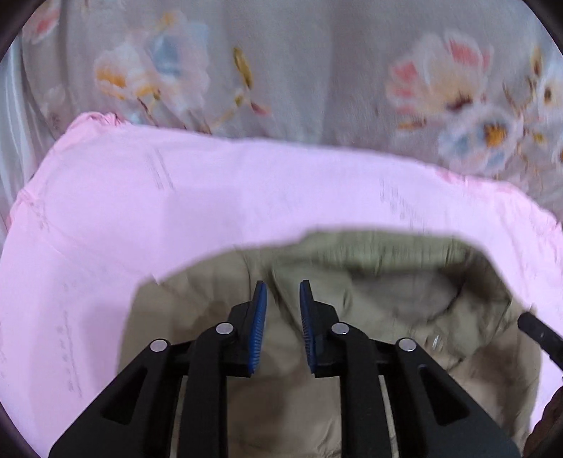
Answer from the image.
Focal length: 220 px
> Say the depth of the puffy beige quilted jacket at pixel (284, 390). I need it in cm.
Close to 11 centimeters.
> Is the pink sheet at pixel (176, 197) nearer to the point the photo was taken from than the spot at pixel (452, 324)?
no
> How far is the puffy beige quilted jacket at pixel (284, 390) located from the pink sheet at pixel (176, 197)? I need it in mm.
Estimated: 236 millimeters.
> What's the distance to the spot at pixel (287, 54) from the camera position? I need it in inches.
The depth is 9 inches.
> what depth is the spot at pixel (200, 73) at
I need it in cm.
Roughly 25 centimeters from the viewpoint.
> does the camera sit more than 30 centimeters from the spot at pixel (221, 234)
no
